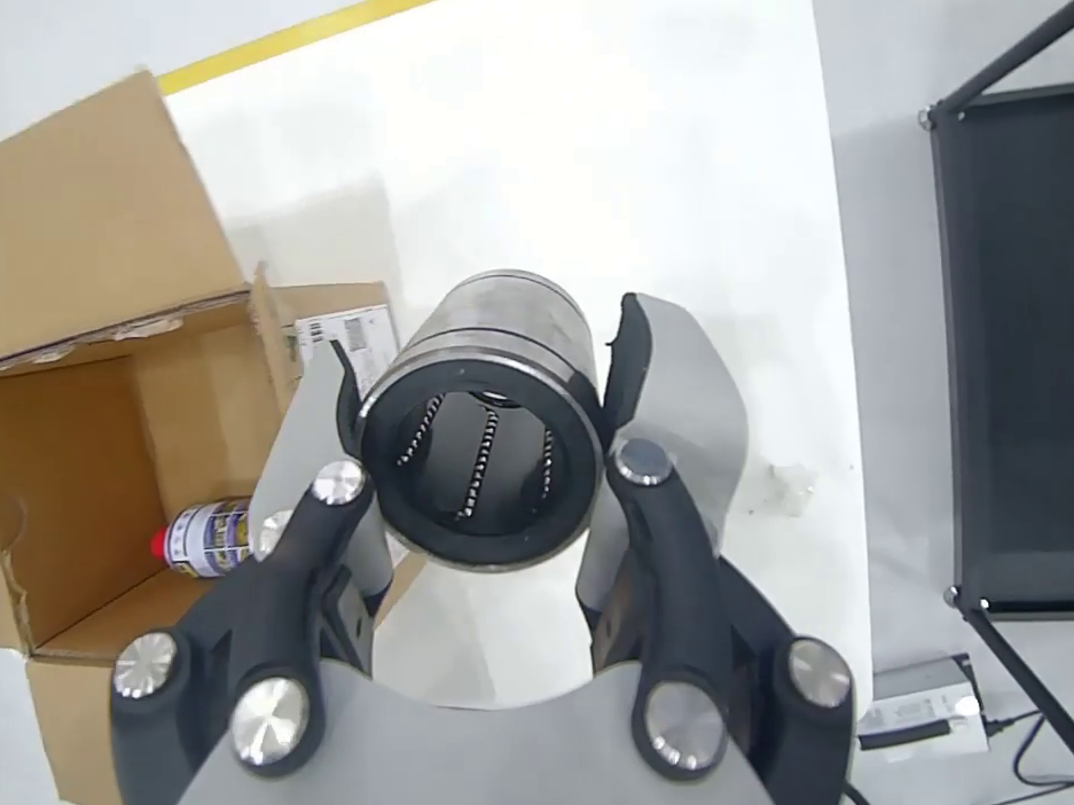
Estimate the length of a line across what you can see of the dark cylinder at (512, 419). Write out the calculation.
Real span ≈ 4.7 cm
Edges: (360, 429), (600, 414)
Span in pixels = √((600 - 360)² + (429 - 414)²) = 240 px
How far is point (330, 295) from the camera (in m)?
0.363
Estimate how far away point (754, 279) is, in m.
0.379
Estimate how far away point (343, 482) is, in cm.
8.9
